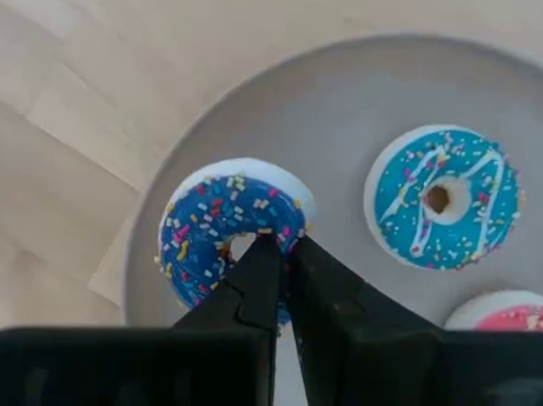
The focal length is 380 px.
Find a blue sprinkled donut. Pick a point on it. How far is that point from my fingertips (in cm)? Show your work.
Where the fingertips would meet: pixel (283, 258), depth ≈ 10.9 cm
Blue sprinkled donut: pixel (443, 194), depth ≈ 13.2 cm
Ahead = object depth - fingertip depth = 13.2 - 10.9 = 2.3 cm
Right of the fingertips ≈ 5.8 cm
Down from the fingertips ≈ -1.8 cm
Straight-line distance = sqrt(ahead^2 + right^2 + down^2) = sqrt(2.3^2 + 5.8^2 + (-1.8)^2) = 6.5 cm
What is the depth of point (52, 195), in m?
0.15
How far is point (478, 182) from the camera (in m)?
0.12
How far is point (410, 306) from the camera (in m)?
0.15
